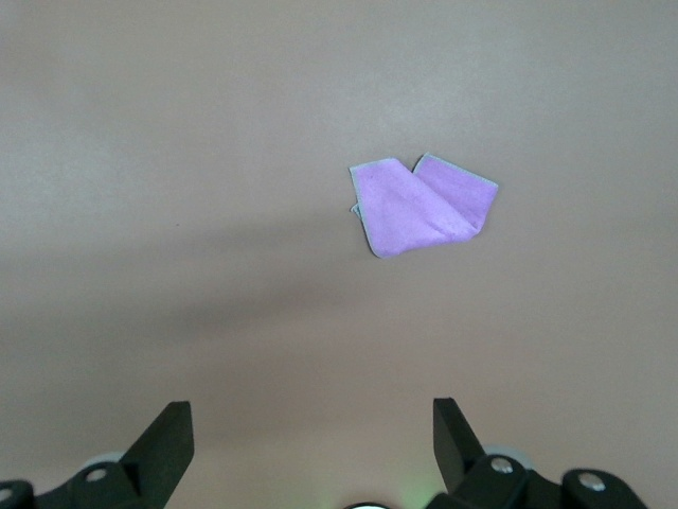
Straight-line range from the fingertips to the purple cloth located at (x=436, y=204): 442 millimetres.
